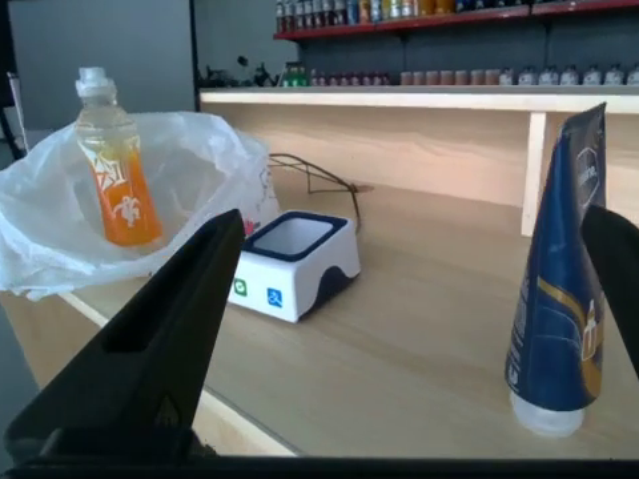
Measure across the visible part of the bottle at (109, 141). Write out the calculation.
Real size ≈ 21.8 cm
Opposite edges: (88, 68), (139, 245)
Apparent size = √((139 − 88)² + (245 − 68)²) = 184 px
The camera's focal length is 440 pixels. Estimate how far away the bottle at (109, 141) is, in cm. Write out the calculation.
Distance = focal length × real size / apparent size = 440 × 21.8 / 184 = 52.1 cm
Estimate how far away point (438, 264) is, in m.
0.54
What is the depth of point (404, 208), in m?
0.70
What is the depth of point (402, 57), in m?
2.26
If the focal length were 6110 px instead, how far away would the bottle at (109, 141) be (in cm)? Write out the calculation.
Distance = focal length × real size / apparent size = 6110 × 21.8 / 184 = 723.9 cm
